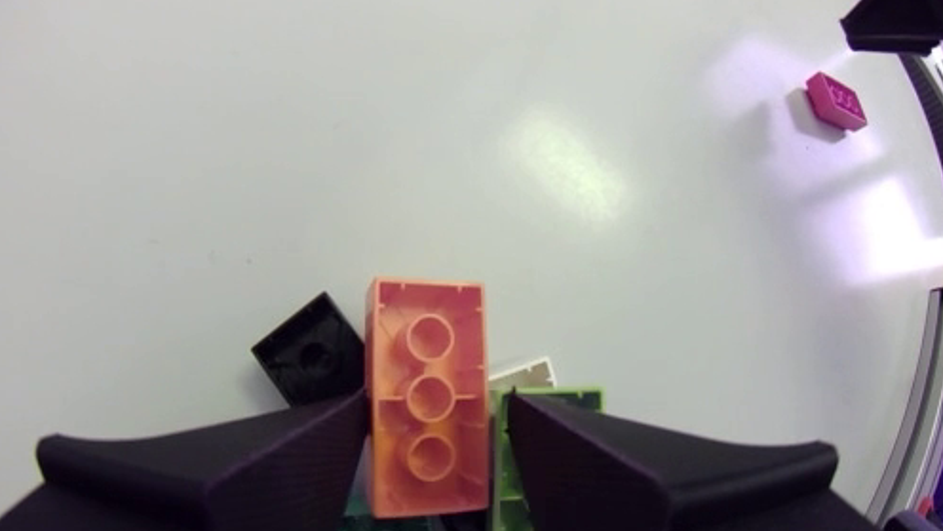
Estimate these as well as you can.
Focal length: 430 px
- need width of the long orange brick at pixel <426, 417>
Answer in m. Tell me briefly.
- The long orange brick at pixel <426, 417>: about 0.037 m.
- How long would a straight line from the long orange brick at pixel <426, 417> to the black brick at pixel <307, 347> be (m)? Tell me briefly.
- Best guess: 0.043 m.
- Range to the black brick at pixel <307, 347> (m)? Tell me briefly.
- About 0.132 m from the camera.
